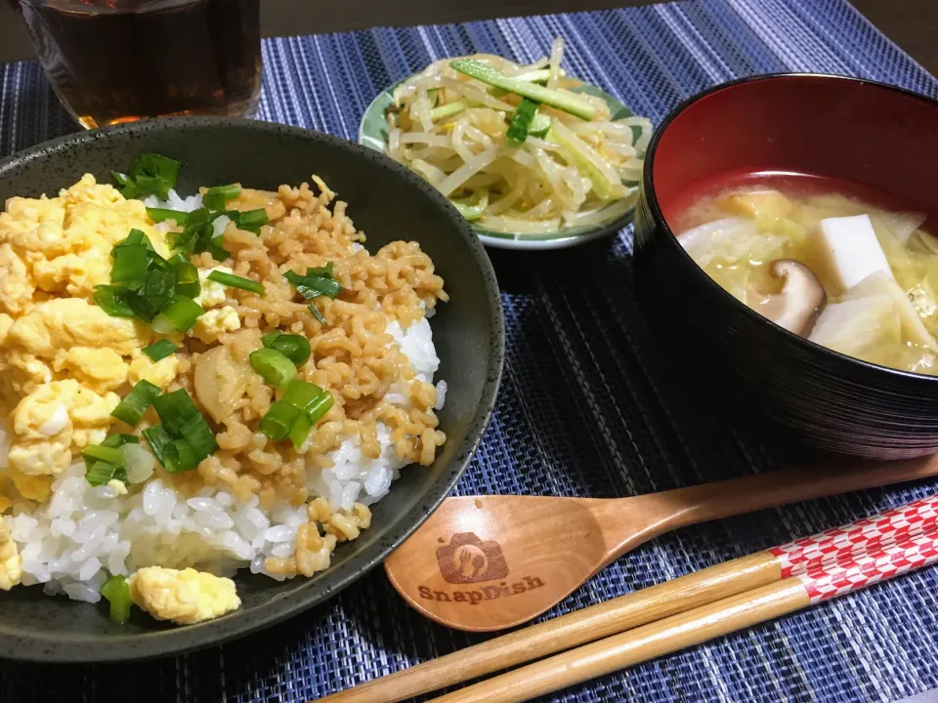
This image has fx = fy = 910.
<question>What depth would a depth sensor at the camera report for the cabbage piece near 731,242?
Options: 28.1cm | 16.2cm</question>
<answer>28.1cm</answer>
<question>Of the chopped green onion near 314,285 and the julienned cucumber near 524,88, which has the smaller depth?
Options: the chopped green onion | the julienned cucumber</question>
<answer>the chopped green onion</answer>
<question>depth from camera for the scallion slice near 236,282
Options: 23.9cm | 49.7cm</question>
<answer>23.9cm</answer>
